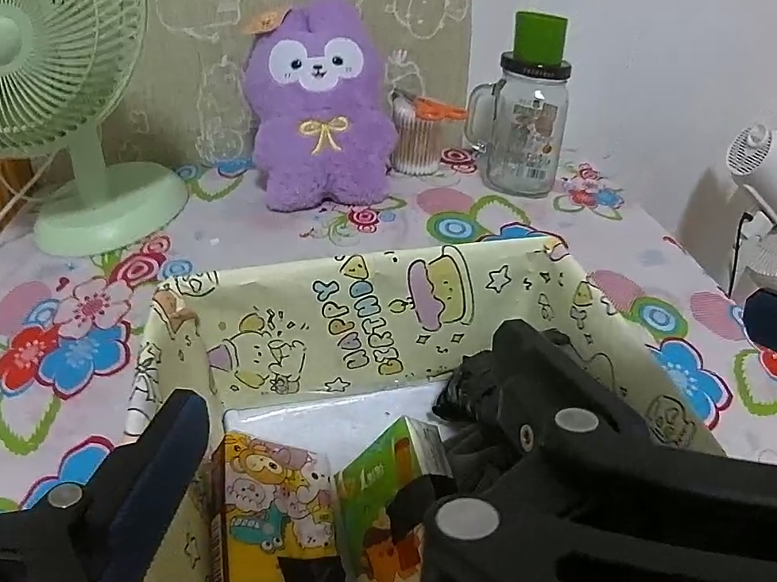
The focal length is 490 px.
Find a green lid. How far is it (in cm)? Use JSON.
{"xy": [538, 32], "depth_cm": 40.2}
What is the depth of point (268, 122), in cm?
43.4
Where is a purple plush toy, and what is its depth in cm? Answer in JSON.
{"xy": [313, 75], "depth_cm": 42.6}
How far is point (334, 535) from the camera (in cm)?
17.9
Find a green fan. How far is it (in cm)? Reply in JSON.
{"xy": [25, 4], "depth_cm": 23.1}
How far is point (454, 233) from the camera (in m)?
0.423
